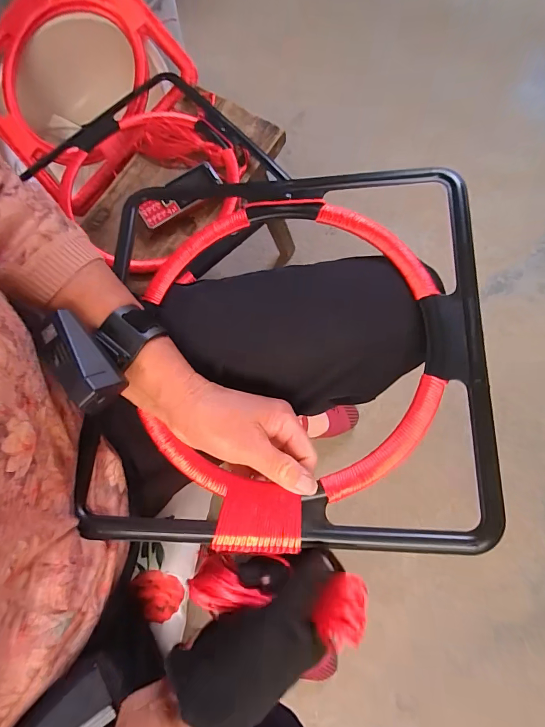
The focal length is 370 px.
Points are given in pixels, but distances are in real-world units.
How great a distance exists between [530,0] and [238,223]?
1.41 m

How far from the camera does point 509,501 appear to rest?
758mm

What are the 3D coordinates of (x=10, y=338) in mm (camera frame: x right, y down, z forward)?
(-151, -14, 215)

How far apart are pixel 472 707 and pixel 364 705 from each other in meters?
0.19

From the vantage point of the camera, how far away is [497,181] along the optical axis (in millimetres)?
1016

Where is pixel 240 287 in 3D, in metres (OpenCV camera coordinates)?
(-0.030, -0.073, 0.358)

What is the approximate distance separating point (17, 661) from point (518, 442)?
0.87 meters

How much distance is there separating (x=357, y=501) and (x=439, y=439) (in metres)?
0.23

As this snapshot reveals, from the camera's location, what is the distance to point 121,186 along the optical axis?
0.59 meters

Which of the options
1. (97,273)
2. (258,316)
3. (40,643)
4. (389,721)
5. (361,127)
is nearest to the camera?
(40,643)

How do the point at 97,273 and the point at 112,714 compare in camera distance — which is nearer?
the point at 112,714

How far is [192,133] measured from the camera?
600 millimetres

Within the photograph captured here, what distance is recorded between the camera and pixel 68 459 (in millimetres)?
267

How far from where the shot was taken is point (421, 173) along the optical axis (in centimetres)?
34.5

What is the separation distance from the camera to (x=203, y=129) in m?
0.61

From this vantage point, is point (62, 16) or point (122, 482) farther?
point (62, 16)

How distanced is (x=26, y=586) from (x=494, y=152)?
1317mm

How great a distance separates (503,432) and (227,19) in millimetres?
1412

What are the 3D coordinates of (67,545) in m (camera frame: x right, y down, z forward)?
(-0.138, 0.122, 0.251)

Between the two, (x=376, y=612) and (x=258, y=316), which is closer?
(x=258, y=316)

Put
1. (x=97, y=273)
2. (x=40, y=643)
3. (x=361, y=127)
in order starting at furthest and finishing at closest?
1. (x=361, y=127)
2. (x=97, y=273)
3. (x=40, y=643)

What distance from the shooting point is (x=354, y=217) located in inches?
13.55

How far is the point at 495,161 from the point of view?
1027mm
